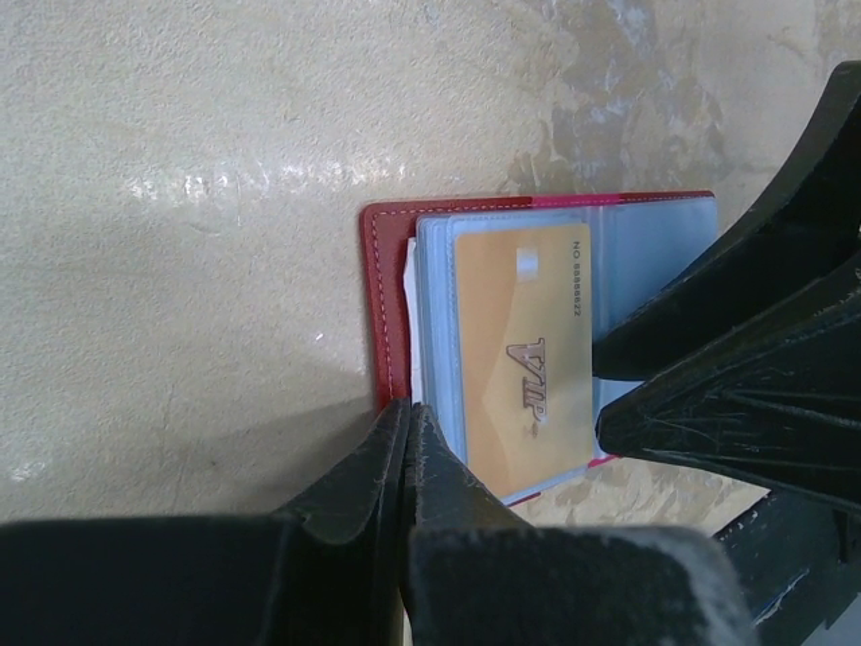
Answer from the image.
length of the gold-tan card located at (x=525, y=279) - 3.3in
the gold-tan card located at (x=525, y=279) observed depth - 6.4in
